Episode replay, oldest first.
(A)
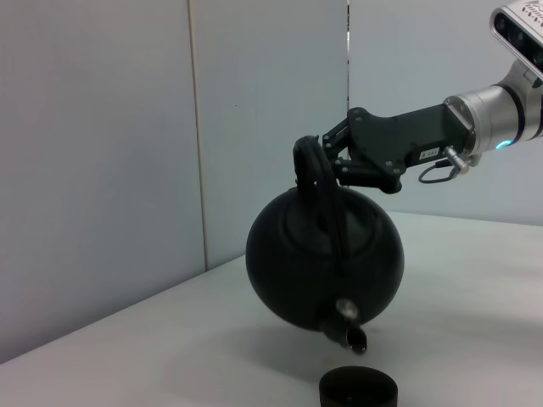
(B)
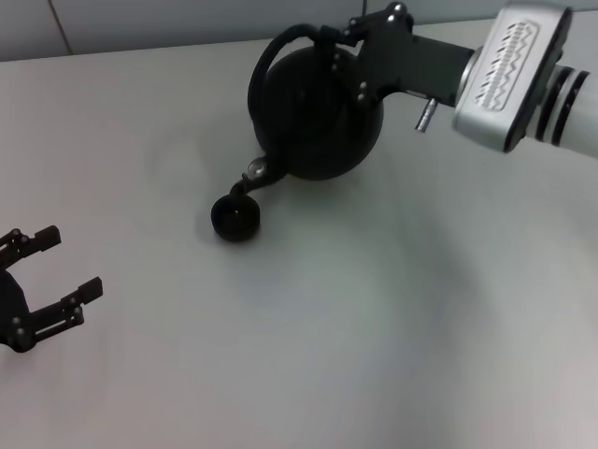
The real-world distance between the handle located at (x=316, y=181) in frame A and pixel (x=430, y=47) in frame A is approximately 591 mm.
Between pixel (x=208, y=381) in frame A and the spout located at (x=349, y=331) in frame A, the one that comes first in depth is the spout located at (x=349, y=331) in frame A.
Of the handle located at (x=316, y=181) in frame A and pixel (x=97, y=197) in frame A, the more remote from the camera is pixel (x=97, y=197) in frame A.
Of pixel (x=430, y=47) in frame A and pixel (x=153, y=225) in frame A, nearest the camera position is pixel (x=153, y=225) in frame A.
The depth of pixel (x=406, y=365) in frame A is 418 mm.
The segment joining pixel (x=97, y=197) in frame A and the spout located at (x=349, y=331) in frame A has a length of 304 mm.
